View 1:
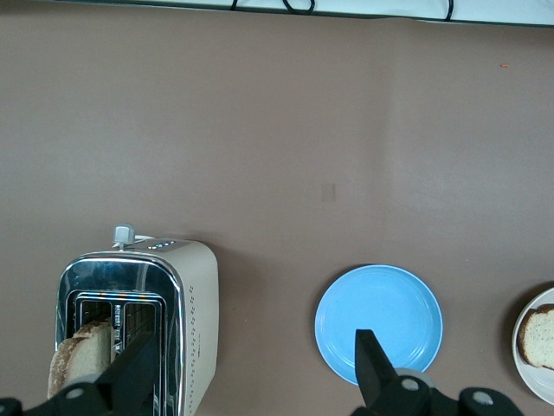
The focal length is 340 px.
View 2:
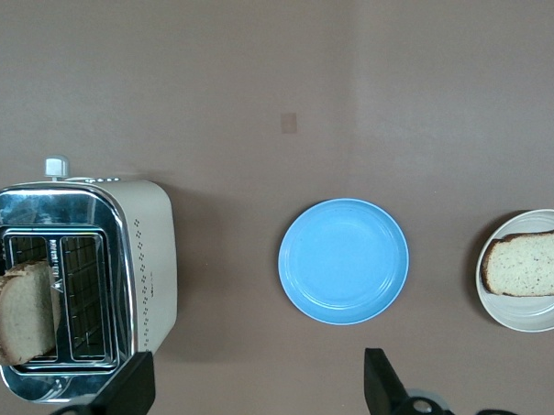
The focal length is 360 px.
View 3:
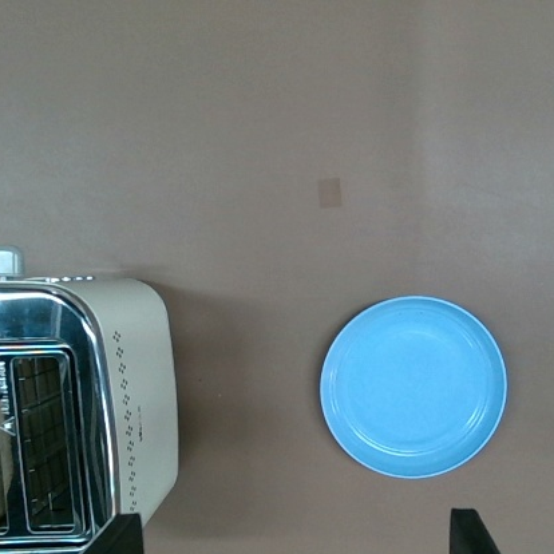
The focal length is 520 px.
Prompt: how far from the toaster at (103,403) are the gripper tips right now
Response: My estimate: 280 mm.

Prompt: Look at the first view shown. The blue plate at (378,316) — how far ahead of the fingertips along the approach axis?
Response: 363 mm more.

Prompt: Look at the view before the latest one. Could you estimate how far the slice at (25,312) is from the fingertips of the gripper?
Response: It measures 327 mm.

